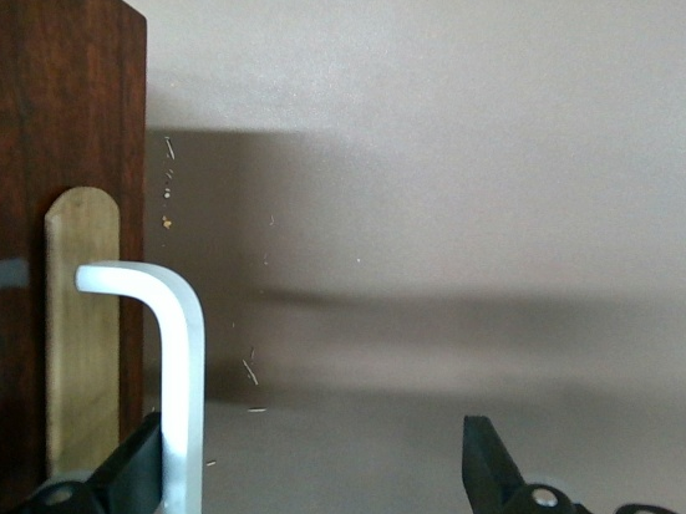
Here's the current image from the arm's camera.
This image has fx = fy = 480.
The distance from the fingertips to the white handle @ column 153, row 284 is 7 centimetres.
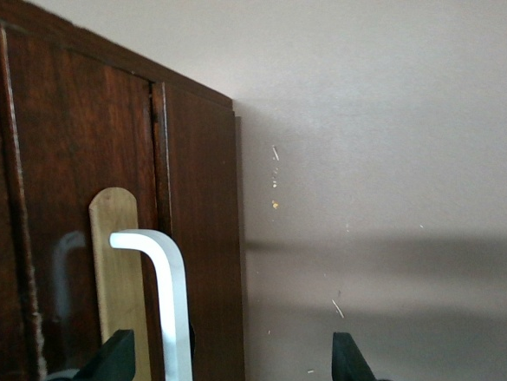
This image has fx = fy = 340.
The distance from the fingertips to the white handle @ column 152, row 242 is 6 centimetres.
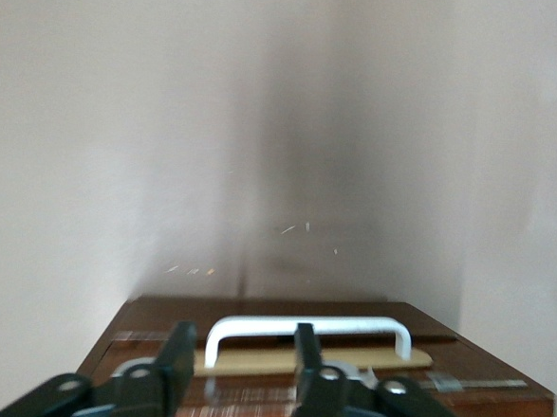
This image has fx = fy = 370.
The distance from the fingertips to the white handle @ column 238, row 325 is 13 centimetres.
